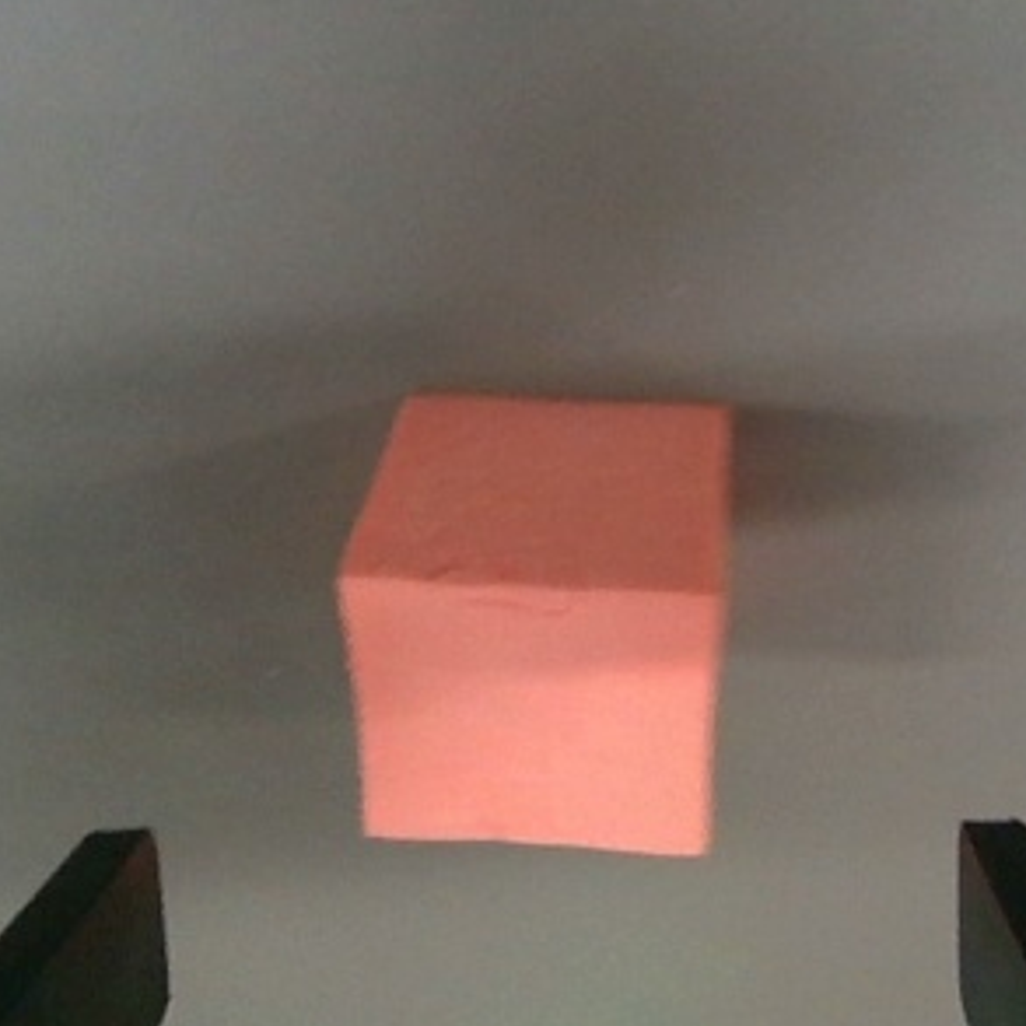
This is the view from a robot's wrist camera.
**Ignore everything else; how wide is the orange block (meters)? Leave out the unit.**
0.06

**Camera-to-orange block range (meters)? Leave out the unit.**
0.23

